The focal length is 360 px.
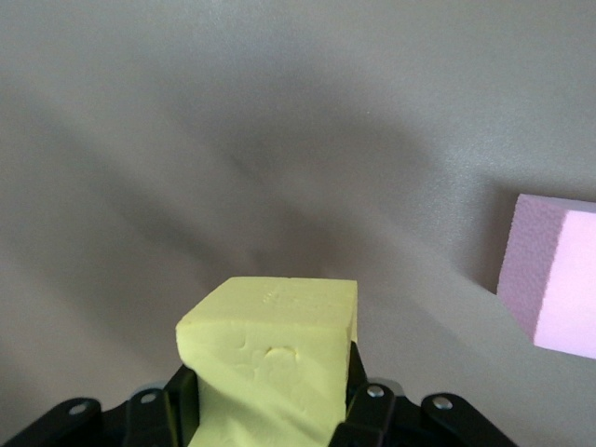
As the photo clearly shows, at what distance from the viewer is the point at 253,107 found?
0.217m

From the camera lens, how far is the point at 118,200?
0.252 m

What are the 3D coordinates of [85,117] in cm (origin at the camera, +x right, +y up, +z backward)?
(-14.8, 7.4, -24.6)

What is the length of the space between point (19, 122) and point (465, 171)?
305 millimetres

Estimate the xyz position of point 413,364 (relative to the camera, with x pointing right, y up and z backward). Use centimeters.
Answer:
(7.1, -8.7, -22.3)

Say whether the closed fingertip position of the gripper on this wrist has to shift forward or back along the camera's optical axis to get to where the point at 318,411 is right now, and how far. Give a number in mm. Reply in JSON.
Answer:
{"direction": "back", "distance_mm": 46}

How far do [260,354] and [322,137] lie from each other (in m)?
0.134

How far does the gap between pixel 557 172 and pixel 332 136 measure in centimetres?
11.9

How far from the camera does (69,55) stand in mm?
240

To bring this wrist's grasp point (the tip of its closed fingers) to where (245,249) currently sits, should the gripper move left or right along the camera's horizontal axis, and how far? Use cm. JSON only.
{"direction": "left", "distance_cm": 2.5}

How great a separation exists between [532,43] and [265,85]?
0.461ft

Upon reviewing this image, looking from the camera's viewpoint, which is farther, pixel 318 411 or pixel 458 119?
pixel 458 119

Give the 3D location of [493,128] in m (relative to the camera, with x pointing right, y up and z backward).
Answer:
(0.102, 0.051, -0.189)

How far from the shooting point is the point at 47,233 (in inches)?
10.73

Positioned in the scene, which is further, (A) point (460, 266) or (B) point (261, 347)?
(A) point (460, 266)

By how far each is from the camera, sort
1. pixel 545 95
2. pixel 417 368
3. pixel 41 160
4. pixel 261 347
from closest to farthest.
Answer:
pixel 261 347 < pixel 545 95 < pixel 417 368 < pixel 41 160

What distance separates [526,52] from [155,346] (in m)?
0.298

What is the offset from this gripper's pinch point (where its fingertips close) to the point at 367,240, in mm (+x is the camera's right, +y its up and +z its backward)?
(51, 50, -52)

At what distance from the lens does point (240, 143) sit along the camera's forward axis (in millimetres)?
223

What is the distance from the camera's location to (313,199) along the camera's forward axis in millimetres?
219

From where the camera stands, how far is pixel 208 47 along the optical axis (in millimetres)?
217

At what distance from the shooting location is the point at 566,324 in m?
0.143

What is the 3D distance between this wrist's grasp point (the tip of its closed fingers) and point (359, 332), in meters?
0.080

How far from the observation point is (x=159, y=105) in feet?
0.760

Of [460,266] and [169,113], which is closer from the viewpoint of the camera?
[460,266]

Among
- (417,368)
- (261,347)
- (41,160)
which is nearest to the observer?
(261,347)

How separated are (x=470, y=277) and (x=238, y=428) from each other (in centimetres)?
15.0
